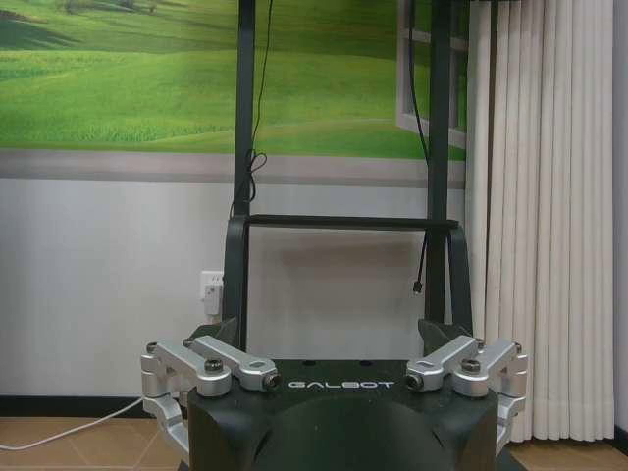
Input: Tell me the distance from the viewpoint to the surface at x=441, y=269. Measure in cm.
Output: 102.1 centimeters
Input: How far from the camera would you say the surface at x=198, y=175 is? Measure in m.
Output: 1.116 meters
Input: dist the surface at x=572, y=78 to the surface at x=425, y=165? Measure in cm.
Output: 42.6 centimeters
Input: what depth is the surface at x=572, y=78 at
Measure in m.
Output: 1.002 meters
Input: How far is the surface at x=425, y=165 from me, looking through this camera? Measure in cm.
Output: 114.2 centimeters
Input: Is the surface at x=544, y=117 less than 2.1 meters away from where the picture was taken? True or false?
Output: True
